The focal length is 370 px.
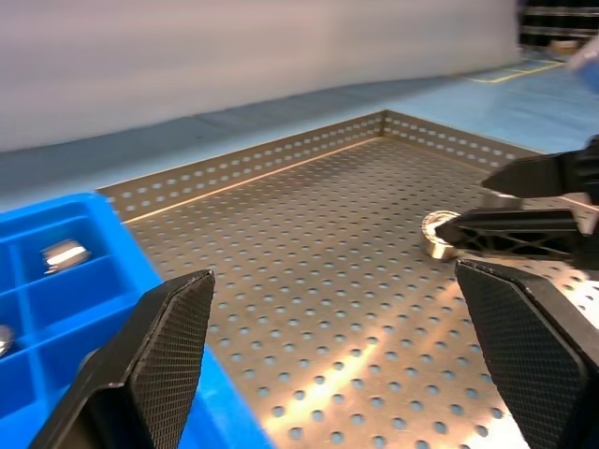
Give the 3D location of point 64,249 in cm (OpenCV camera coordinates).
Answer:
(-15.9, 1.4, 24.6)

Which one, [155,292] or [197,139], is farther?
[197,139]

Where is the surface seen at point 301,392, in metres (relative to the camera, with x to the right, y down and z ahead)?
(0.000, 0.094, 0.209)

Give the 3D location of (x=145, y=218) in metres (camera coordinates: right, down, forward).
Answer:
(-0.149, -0.009, 0.355)

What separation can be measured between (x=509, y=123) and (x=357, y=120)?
277 mm

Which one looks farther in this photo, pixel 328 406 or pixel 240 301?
pixel 240 301

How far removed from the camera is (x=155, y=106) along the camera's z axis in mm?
565

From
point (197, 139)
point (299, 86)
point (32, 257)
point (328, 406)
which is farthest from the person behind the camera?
point (299, 86)

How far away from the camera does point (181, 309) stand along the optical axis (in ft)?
0.268

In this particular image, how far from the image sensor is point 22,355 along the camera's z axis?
178 mm

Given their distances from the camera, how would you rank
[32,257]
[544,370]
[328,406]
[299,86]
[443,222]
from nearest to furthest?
[544,370] → [328,406] → [32,257] → [443,222] → [299,86]

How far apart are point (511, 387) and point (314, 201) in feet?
1.008

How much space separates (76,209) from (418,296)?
25.7 cm

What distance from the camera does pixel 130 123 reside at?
554mm

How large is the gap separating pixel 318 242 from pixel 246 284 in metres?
0.079

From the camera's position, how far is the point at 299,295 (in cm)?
26.9

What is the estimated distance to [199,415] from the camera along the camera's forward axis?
0.500 feet

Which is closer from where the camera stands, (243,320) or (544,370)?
(544,370)

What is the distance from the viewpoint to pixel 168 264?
29.8 cm

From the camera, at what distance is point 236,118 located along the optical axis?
590 millimetres

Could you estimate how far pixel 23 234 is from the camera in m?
0.248

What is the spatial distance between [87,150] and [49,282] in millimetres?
331
